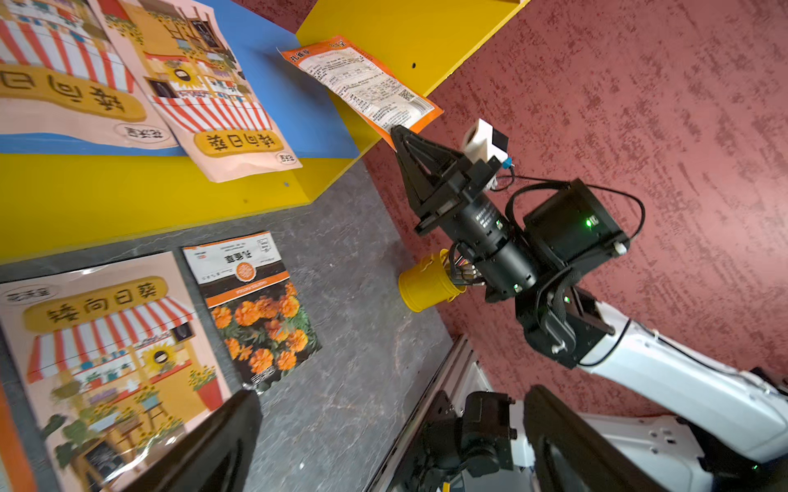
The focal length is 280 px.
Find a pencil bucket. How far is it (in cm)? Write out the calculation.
Location: (428, 288)
Edges: (419, 262), (439, 302)
Size in pixels = √((439 − 419)² + (302 − 262)²) = 45 px
Physical size ≈ 8.8 cm
Depth = focal length × physical size ÷ size in pixels = 280 × 8.8 ÷ 45 = 54.8 cm
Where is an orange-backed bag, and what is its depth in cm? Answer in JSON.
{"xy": [351, 72], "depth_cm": 32.5}
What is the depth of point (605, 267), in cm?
57.2
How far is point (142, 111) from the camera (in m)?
0.192
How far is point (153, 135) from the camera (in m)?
0.190
